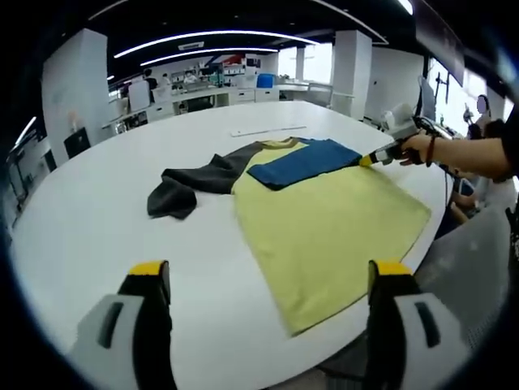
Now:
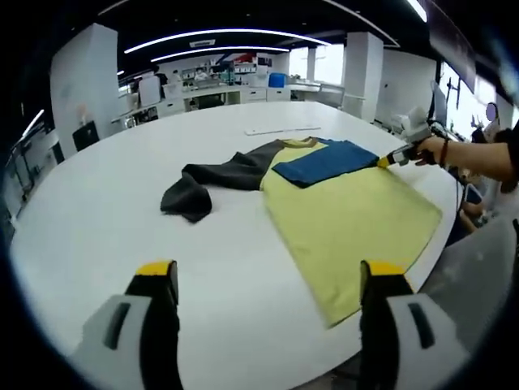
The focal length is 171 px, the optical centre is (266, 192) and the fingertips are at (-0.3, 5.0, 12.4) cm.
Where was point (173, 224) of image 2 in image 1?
[158, 226]
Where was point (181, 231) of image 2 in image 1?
[166, 232]
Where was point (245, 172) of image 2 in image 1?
[221, 176]
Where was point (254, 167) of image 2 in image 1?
[229, 171]
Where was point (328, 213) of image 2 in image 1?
[303, 214]
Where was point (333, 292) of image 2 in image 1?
[297, 299]
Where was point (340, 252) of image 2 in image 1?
[315, 254]
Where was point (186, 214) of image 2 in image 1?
[174, 212]
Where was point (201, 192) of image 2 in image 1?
[185, 192]
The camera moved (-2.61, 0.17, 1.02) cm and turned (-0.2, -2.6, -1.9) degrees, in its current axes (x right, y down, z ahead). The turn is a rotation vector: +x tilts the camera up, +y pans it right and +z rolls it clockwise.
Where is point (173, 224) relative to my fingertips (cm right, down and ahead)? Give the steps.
Same point in image 1: (158, 226)
Lens distortion: too large to triangulate
Depth ≈ 24.0 cm
Right of the camera ≈ -14.9 cm
Down from the camera ≈ 5.1 cm
From the fingertips = (right, down, depth) - fingertips = (-14.9, 5.1, 24.0) - (-0.3, 5.0, 12.4) = (-14.6, 0.1, 11.6) cm
Between the fingers? no
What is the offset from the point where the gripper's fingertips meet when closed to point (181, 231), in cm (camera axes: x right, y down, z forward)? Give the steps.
Same point in image 1: (166, 232)
Lens distortion: too large to triangulate
Depth ≈ 23.2 cm
Right of the camera ≈ -13.0 cm
Down from the camera ≈ 5.9 cm
From the fingertips = (right, down, depth) - fingertips = (-13.0, 5.9, 23.2) - (-0.3, 5.0, 12.4) = (-12.7, 0.9, 10.8) cm
Between the fingers? no
